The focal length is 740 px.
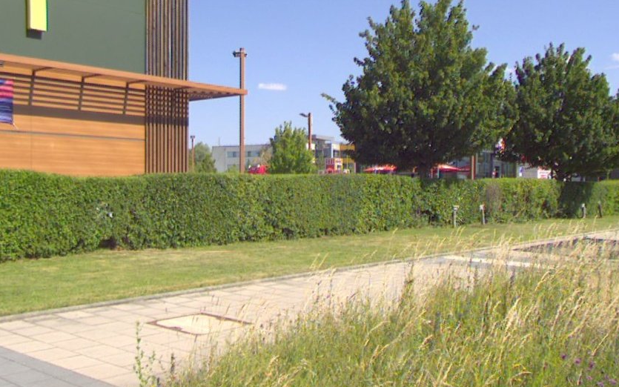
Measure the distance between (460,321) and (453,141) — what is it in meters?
15.0

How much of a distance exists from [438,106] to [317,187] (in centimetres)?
634

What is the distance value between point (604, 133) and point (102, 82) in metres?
17.8

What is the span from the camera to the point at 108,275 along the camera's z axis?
393 inches

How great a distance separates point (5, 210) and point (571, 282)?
8.35m

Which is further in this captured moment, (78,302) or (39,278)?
(39,278)

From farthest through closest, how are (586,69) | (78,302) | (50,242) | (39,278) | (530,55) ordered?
(530,55) → (586,69) → (50,242) → (39,278) → (78,302)

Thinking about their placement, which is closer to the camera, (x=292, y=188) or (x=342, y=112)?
(x=292, y=188)

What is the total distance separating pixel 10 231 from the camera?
11162 millimetres

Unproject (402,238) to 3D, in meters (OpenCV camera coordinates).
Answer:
(2.04, 0.97, 16.66)

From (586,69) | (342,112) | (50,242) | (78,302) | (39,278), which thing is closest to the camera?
(78,302)

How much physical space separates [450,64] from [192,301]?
13.4 meters

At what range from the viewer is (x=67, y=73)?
18.6 meters

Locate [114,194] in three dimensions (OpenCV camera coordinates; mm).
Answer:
(-3428, 12, 12661)

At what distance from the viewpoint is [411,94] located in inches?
797

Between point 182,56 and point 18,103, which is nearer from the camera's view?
point 18,103

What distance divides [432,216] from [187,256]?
1079 cm

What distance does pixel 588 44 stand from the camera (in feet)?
97.0

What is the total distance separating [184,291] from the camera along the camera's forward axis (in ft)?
29.3

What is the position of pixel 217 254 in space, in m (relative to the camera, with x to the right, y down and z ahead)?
(-1.63, 1.03, 12.78)

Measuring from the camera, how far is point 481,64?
21598 millimetres

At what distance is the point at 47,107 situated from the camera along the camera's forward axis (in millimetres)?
18230

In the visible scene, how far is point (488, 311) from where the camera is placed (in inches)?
238
